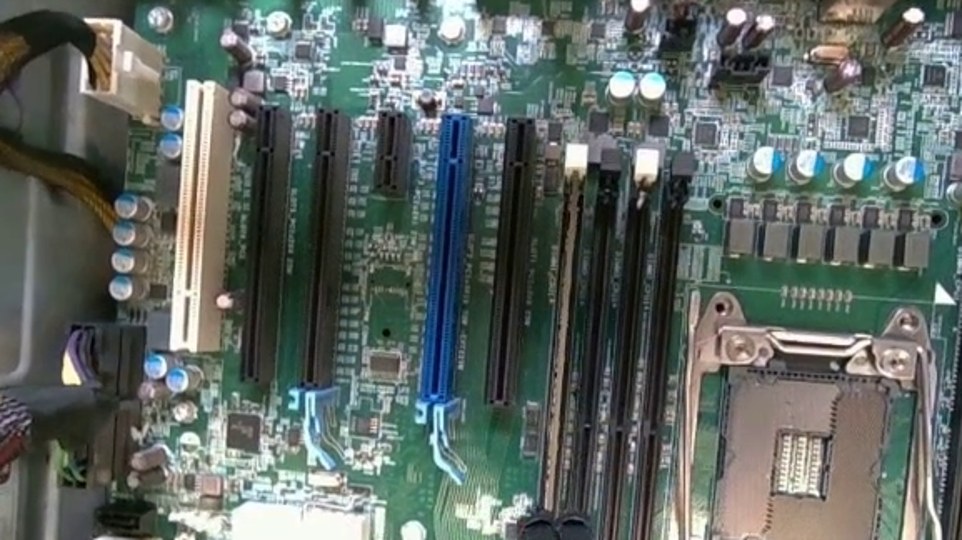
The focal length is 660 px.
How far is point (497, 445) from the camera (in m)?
0.214
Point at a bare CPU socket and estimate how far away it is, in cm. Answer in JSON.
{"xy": [804, 444], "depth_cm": 20.4}
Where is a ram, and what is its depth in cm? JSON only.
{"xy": [562, 330], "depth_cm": 20.8}
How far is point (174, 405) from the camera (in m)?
0.225
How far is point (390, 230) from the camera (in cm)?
21.6
